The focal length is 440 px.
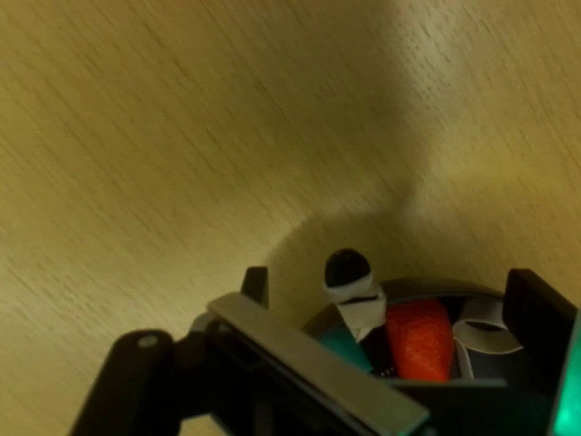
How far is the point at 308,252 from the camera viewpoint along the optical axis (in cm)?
23.8

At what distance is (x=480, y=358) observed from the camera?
0.227m

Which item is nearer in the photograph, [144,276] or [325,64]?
[325,64]

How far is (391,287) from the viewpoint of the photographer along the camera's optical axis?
0.721ft

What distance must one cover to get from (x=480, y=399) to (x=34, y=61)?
0.227 m

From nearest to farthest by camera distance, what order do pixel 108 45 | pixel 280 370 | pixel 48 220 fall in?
1. pixel 280 370
2. pixel 108 45
3. pixel 48 220

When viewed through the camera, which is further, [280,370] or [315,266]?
[315,266]

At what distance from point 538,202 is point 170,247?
0.646ft

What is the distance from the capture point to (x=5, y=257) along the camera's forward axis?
23.4 centimetres

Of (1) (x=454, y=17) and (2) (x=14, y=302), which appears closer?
(1) (x=454, y=17)

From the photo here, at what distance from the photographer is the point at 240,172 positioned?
22.6 centimetres

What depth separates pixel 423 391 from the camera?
0.300 ft

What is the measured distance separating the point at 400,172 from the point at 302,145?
0.173 feet

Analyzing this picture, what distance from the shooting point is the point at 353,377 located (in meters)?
0.086

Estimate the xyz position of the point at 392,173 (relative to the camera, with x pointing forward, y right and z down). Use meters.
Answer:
(0.228, 0.053, -0.023)

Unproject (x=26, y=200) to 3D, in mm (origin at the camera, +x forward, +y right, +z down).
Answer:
(227, -132, -9)

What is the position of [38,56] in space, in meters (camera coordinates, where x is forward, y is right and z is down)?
(0.210, -0.116, -0.075)

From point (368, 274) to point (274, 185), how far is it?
9.4 centimetres

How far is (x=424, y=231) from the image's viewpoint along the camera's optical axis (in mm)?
236

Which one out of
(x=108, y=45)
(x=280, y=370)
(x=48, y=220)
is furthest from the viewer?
(x=48, y=220)

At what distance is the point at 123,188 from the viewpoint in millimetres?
226

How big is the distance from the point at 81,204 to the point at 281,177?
0.335 ft

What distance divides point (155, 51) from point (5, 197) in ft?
0.344
